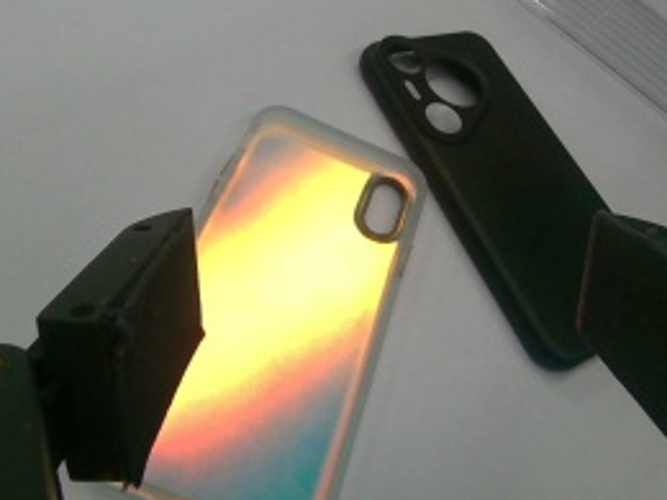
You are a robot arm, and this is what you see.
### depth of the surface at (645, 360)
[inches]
3.4 in.

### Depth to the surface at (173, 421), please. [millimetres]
165 mm.

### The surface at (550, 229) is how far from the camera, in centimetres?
23.3 cm.

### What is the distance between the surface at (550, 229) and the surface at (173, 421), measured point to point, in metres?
0.165 m.

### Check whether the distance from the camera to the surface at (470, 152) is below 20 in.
Yes.

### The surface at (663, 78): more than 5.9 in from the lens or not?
Yes.

